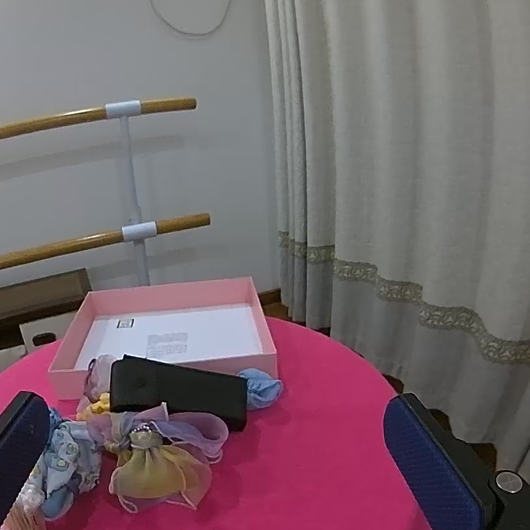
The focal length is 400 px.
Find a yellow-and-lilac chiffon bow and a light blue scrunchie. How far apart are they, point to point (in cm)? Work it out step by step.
Yellow-and-lilac chiffon bow: pixel (156, 461), depth ≈ 33.8 cm
Light blue scrunchie: pixel (260, 386), depth ≈ 45.0 cm
Difference across the image ≈ 11.5 cm
Depth difference = 45.0 − 33.8 = 11.2 cm
Straight-line distance = √(difference across the image² + depth difference²) = √(11.5² + 11.2²) = 16.1 cm
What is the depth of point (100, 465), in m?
0.369
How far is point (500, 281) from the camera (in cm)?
92.3
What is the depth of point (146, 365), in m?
0.411
